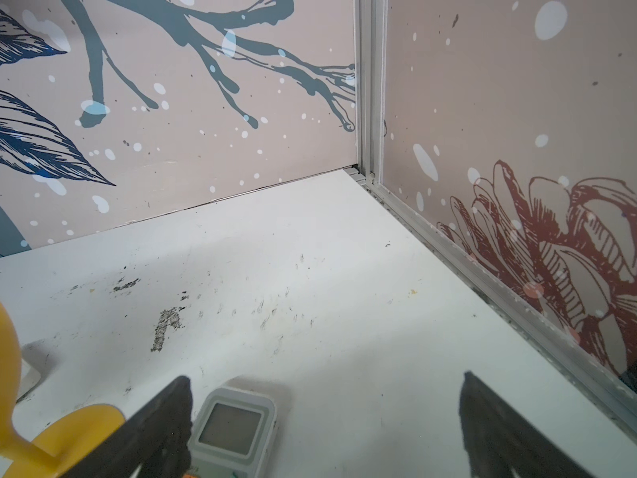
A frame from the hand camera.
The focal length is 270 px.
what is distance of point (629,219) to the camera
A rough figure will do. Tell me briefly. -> 19 cm, roughly.
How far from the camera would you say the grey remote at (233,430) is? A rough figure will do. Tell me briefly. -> 17 cm, roughly.
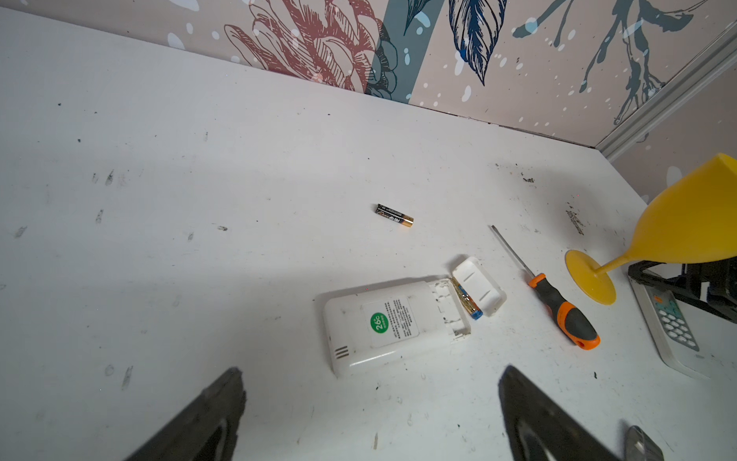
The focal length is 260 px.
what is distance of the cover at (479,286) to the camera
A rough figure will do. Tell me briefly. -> 28 cm, roughly.
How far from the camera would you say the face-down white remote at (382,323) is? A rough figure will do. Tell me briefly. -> 21 cm, roughly.
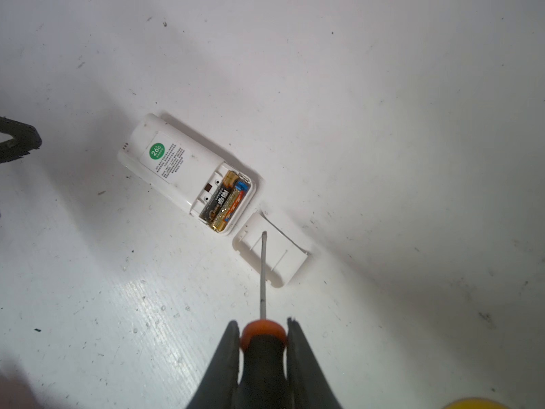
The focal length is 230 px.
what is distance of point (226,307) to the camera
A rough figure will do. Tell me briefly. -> 18 cm, roughly.
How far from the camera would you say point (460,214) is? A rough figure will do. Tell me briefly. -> 18 cm, roughly.
